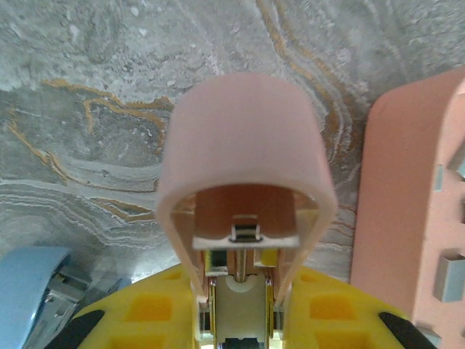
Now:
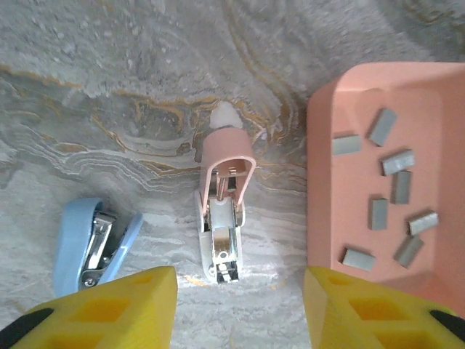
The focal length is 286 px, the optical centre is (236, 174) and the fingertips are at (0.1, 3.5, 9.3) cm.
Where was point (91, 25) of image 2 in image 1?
out of view
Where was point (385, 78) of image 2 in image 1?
out of view
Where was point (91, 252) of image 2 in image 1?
out of view
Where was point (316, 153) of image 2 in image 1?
[385, 189]
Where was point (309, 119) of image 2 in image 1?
[371, 137]
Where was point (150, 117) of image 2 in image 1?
[109, 127]
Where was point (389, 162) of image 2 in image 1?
out of view
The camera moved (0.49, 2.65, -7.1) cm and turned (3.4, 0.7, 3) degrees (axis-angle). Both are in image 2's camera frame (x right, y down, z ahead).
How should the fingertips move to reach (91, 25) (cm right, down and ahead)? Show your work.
In image 1: out of view, so can't triangulate
Estimated depth ≈ 16.0 cm
Right of the camera ≈ -8.2 cm
Down from the camera ≈ -8.5 cm
Offset = (right, down, depth) - fingertips = (-8.2, -8.5, 16.0) - (0.1, 3.5, 9.3) = (-8.3, -12.0, 6.7) cm
Between the fingers? no
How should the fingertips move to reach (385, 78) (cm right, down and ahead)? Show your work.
In image 1: out of view, so can't triangulate
Estimated depth ≈ 18.4 cm
Right of the camera ≈ 9.7 cm
Down from the camera ≈ -6.3 cm
Offset = (right, down, depth) - fingertips = (9.7, -6.3, 18.4) - (0.1, 3.5, 9.3) = (9.6, -9.8, 9.1) cm
Between the fingers? no
